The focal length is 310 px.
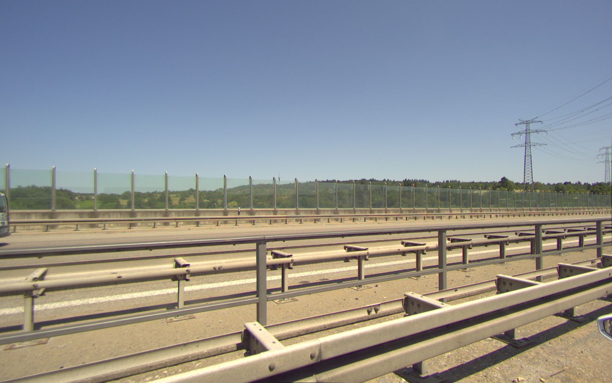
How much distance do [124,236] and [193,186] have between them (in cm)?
807

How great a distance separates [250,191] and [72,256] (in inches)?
625

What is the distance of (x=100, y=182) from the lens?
19413 millimetres

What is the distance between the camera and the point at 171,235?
14493 millimetres

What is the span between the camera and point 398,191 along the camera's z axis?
32260 millimetres

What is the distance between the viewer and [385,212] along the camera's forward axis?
29670mm

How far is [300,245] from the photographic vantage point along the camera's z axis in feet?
35.1

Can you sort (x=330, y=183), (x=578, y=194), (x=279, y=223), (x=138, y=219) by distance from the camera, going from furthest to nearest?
1. (x=578, y=194)
2. (x=330, y=183)
3. (x=279, y=223)
4. (x=138, y=219)

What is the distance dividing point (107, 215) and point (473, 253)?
20.1 meters

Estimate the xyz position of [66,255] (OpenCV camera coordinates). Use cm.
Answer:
(-668, 164, 866)

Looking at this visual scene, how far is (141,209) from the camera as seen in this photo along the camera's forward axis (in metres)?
20.4

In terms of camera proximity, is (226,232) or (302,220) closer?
(226,232)

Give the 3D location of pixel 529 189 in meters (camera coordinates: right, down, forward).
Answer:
(32.47, -0.57, 46.07)

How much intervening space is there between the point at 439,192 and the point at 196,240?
3025 cm

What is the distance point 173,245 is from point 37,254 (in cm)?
362

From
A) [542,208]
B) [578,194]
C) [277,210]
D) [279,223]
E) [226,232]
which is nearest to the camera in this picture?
[226,232]

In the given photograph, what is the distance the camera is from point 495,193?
41338mm

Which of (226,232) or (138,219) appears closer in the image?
(226,232)

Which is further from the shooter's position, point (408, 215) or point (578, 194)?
point (578, 194)

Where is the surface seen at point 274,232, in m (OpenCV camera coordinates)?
(-1.70, 1.89, 15.94)

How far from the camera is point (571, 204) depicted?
173 feet

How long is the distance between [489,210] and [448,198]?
21.2 feet

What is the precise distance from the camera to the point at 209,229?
18.3m
